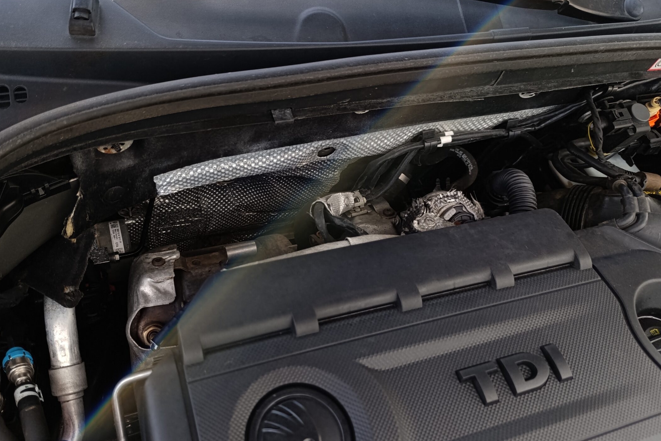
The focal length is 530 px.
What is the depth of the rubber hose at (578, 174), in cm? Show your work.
Edges: (549, 157), (607, 188)
Real span ≈ 8.1 cm
Span in pixels = √((607 − 549)² + (188 − 157)²) = 66 px
Distance from the camera = focal length × real span ÷ span in pixels = 530 × 8.1 ÷ 66 = 65.0 cm
